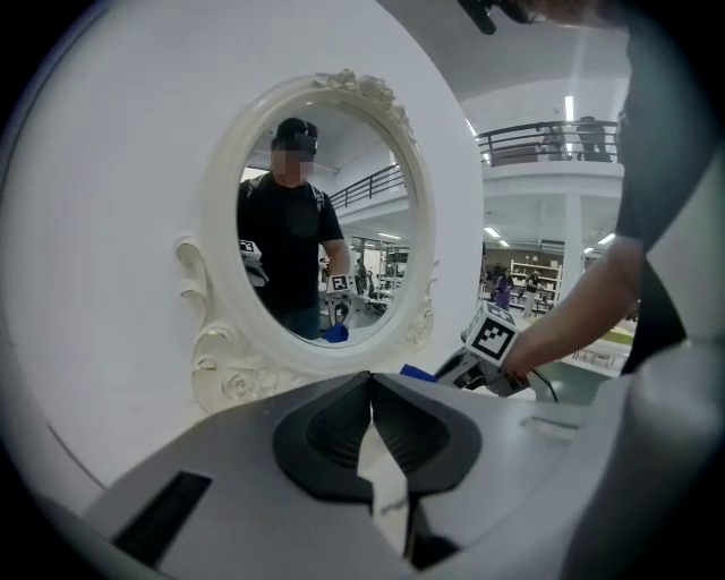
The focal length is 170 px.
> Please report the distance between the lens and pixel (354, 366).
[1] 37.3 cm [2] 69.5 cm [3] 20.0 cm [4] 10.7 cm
1
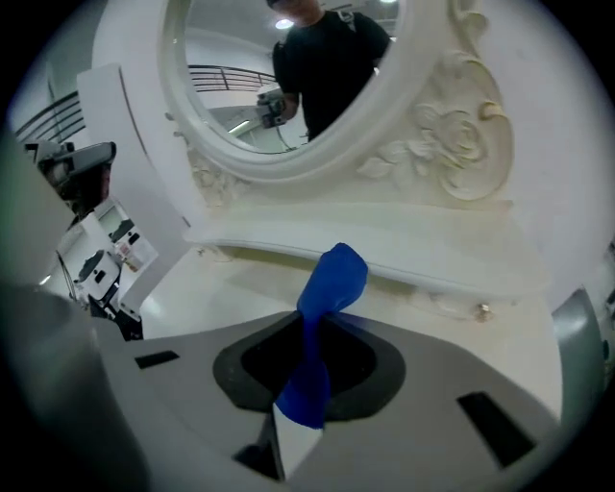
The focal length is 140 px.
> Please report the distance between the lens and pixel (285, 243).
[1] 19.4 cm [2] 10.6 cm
1
